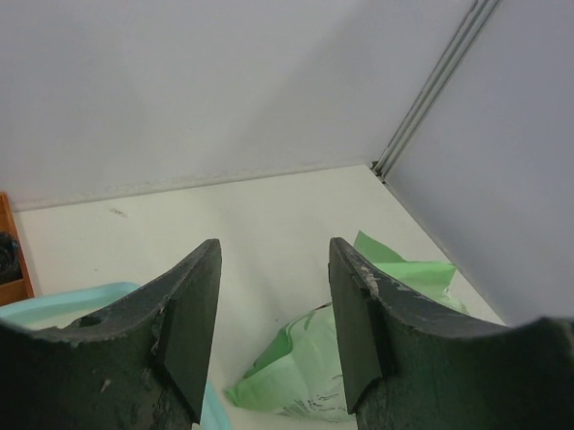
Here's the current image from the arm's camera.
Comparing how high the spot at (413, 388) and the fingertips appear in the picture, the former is lower.
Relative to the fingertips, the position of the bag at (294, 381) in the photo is lower.
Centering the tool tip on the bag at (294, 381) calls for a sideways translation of 2.1 centimeters right.
